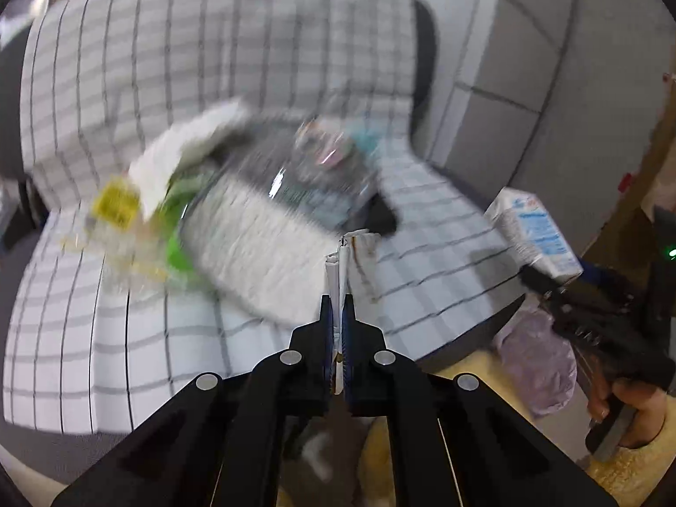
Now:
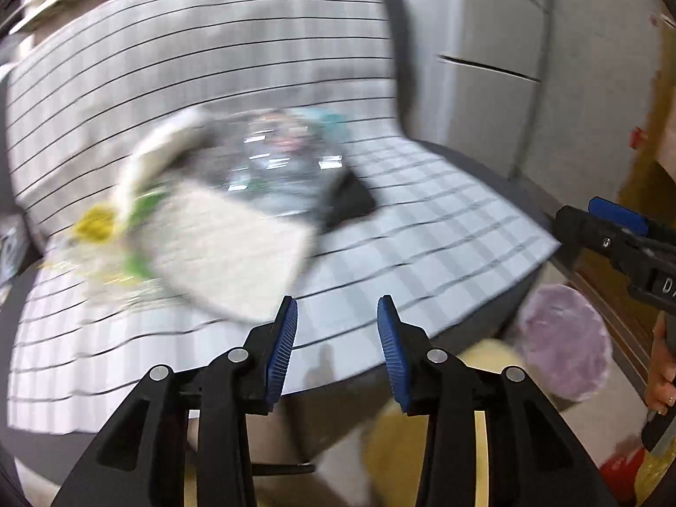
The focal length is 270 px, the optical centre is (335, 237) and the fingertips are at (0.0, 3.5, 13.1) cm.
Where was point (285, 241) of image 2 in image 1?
[321, 249]
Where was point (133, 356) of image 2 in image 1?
[166, 353]
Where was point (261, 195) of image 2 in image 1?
[302, 202]
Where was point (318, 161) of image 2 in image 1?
[354, 178]
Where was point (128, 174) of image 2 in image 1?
[163, 159]
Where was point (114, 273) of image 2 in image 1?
[141, 261]
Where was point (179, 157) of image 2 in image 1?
[217, 150]
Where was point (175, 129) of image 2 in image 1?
[219, 121]
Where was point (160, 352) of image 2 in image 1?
[197, 350]
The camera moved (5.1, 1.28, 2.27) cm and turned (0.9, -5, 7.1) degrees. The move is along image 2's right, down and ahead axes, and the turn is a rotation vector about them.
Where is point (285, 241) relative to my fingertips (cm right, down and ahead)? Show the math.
Same point in image 1: (321, 249)
Lens distortion: small
With the camera's turn undone = (321, 249) rotated by (-0.9, 5, -7.1) degrees = (346, 253)
Parallax in x = 346 - 285 = 61 px
Pixels from centre = 346 - 335 = 11 px
Depth = (focal length * move right - pixels from centre * move ahead) / parallax = (270 * 5.1 - 11 * 2.27) / 61 = (1377 - 24.97) / 61 = 1352.03 / 61 = 22.2 cm
Right of the camera = (x - centre x) * depth / focal length = (285 - 335) * 22.2 / 270 = -4.1 cm
Down from the camera = (y - centre y) * depth / focal length = (241 - 237) * 22.2 / 270 = 0.3 cm
From the fingertips = (right, down, depth) - fingertips = (-4.1, 0.3, 22.2) - (0.0, 3.5, 13.1) = (-4.1, -3.2, 9.1) cm
Between the fingers? no
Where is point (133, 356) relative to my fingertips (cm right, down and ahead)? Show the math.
Same point in image 1: (166, 353)
Lens distortion: too large to triangulate
Estimated depth ~ 14.8 cm
Right of the camera ~ -15.4 cm
Down from the camera ~ 9.1 cm
From the fingertips = (right, down, depth) - fingertips = (-15.4, 9.1, 14.8) - (0.0, 3.5, 13.1) = (-15.4, 5.6, 1.7) cm
Between the fingers? no
